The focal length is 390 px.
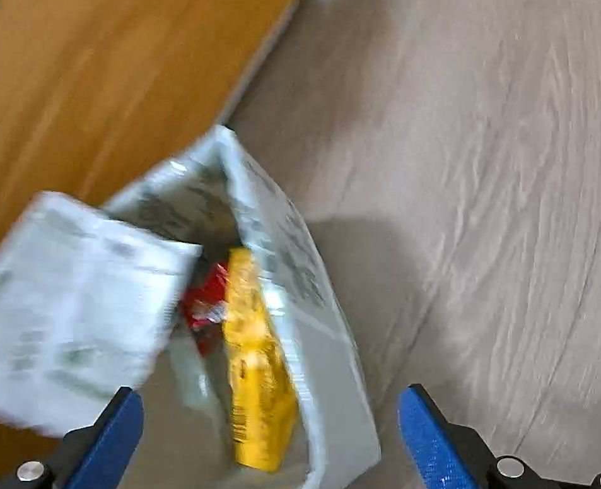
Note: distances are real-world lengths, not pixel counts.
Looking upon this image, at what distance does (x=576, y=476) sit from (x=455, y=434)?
1.069 ft

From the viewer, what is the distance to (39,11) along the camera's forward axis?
0.23 meters

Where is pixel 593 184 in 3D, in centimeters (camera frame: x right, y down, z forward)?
(31.8, -7.5, 33.0)

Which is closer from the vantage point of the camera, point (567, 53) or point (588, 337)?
point (588, 337)

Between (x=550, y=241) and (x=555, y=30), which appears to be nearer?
(x=550, y=241)

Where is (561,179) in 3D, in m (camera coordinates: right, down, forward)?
(0.282, -0.078, 0.347)

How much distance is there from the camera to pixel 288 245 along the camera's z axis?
26.0cm

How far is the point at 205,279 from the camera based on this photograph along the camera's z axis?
41.3cm

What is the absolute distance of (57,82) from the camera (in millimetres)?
280

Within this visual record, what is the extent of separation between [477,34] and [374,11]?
165 millimetres

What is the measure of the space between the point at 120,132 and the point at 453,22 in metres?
0.46

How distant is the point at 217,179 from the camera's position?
29.1cm

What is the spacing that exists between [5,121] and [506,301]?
1.592ft

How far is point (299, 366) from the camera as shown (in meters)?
0.19

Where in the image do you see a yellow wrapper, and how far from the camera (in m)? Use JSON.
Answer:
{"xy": [256, 368], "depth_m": 0.341}

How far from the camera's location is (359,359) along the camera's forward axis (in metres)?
0.37

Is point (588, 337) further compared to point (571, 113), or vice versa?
point (571, 113)

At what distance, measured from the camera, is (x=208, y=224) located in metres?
0.36

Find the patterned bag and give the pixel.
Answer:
[338,374]
